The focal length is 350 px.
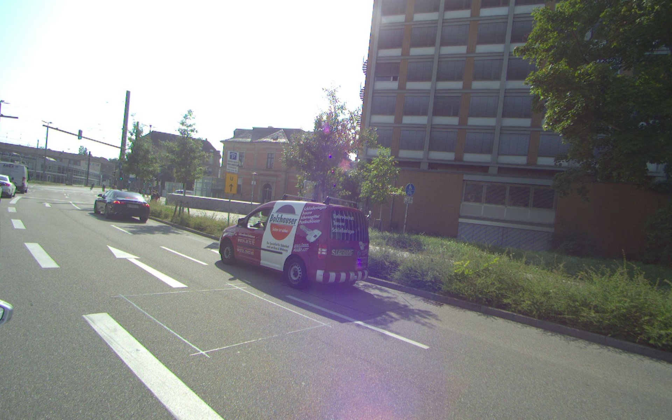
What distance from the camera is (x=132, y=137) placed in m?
28.7

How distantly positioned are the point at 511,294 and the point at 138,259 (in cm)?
818

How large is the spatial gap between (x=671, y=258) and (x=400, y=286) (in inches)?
747

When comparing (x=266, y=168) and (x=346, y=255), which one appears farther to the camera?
(x=266, y=168)

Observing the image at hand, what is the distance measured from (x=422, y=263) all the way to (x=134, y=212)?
1480cm

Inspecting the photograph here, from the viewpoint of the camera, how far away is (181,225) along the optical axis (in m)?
17.1

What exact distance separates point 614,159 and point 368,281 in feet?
31.2

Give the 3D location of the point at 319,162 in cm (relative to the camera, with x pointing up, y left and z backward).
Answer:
(170, 57, -1074)

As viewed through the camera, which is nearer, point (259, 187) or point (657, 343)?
point (657, 343)

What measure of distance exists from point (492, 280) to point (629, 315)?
2251 millimetres

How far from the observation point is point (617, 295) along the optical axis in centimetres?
612

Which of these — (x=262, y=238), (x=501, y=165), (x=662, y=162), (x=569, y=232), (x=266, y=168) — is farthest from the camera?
(x=266, y=168)

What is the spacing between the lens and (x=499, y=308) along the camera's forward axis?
279 inches

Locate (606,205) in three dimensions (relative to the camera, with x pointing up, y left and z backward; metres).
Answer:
(0.83, -16.42, -21.07)

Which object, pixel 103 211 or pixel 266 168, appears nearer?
pixel 103 211

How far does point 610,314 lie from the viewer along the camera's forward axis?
5.89 meters

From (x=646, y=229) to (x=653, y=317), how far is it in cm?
1870

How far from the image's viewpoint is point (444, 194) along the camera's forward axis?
24.6m

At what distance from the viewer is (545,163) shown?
3356 cm

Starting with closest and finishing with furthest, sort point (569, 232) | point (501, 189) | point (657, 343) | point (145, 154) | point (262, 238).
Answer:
1. point (657, 343)
2. point (262, 238)
3. point (569, 232)
4. point (501, 189)
5. point (145, 154)

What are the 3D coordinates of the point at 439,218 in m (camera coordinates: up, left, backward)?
(0.05, -7.29, -24.76)

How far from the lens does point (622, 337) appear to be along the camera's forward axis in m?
5.73

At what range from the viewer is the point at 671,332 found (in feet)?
17.3
